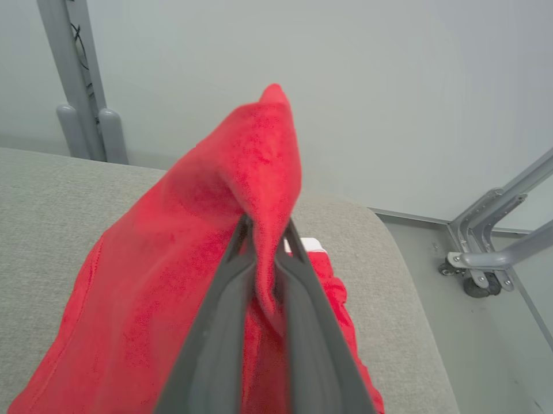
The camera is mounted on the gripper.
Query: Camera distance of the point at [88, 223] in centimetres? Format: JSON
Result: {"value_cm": 25.6}
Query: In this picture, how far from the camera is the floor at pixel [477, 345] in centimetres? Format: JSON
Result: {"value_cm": 66.0}
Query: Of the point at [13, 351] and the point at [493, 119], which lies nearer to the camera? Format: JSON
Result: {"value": "point at [13, 351]"}
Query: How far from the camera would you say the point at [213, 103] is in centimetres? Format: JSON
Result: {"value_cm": 54.7}
